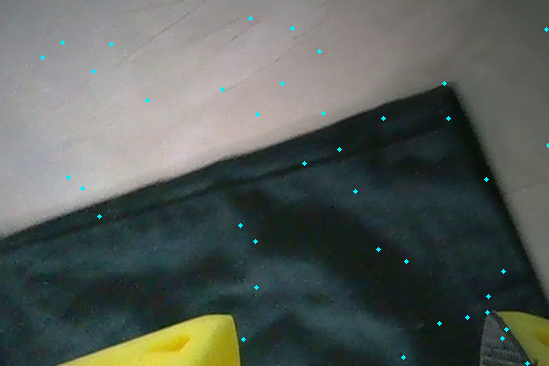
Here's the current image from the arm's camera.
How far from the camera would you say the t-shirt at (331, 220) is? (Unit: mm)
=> 176 mm
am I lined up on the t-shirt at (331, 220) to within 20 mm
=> nope
